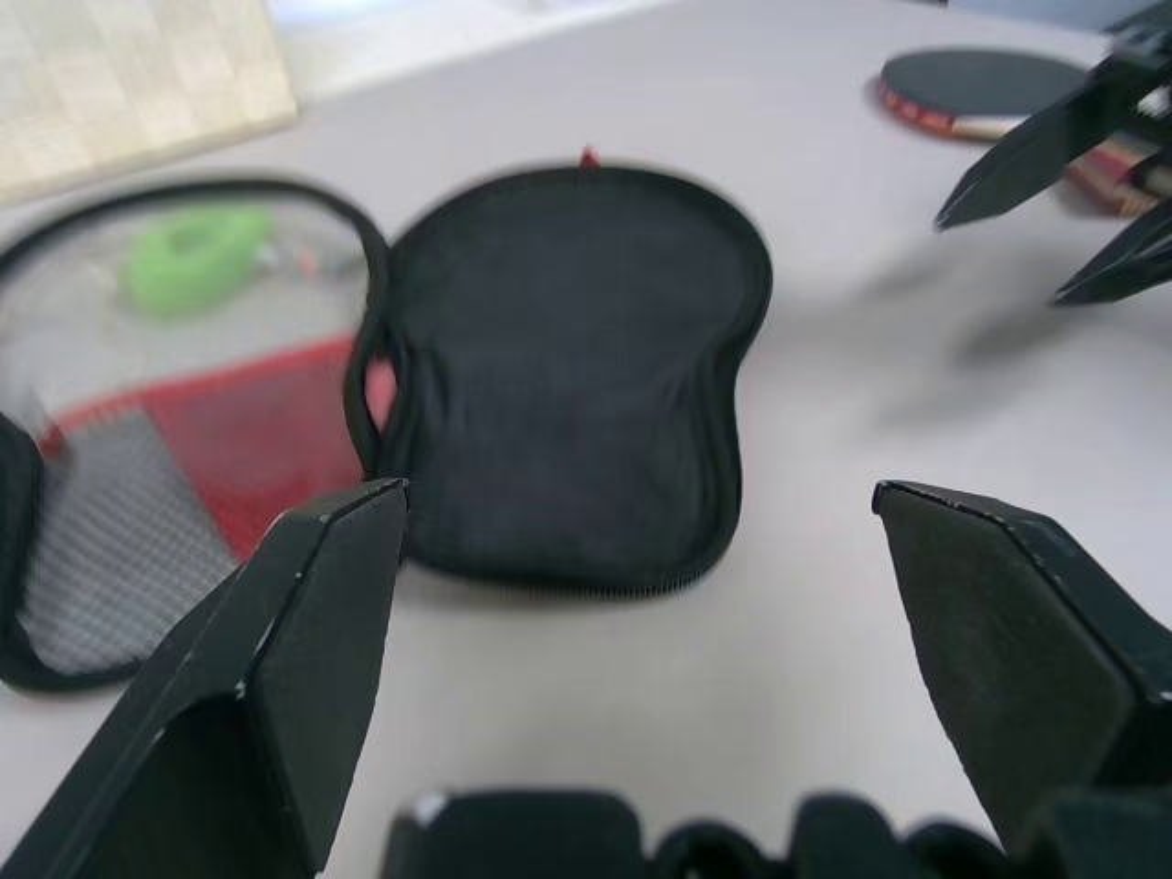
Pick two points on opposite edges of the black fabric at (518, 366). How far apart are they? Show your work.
True size ≈ 13.7 cm
Opposite edges: (358, 344), (731, 397)
Size in the image = √((731 - 358)² + (397 - 344)²) = 377 px
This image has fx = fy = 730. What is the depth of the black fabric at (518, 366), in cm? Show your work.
Depth = focal length · true size / size in the image = 730 · 13.7 / 377 = 26.5 cm
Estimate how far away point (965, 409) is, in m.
0.26
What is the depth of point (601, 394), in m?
0.26
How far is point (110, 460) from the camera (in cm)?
23.4
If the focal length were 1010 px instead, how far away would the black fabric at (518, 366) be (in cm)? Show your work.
Depth = focal length · true size / size in the image = 1010 · 13.7 / 377 = 36.7 cm
